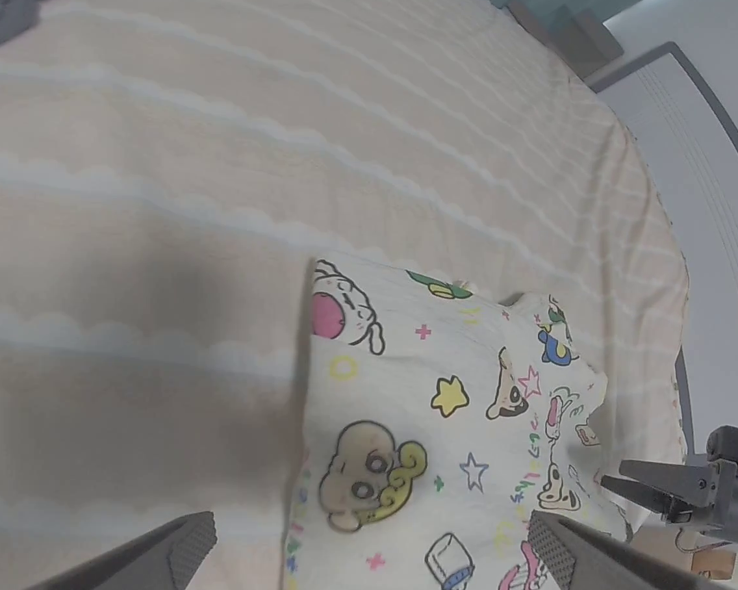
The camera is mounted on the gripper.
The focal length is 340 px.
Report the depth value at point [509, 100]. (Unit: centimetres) About 51.8 centimetres
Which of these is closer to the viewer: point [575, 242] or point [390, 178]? Point [390, 178]
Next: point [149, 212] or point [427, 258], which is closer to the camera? Point [149, 212]
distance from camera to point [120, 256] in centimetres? About 14.0 centimetres
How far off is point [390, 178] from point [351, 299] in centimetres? About 14.3 centimetres
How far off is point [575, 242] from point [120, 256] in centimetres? About 53.2 centimetres
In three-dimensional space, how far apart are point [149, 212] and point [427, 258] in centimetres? About 18.4 centimetres
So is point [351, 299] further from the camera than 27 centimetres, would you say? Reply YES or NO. NO
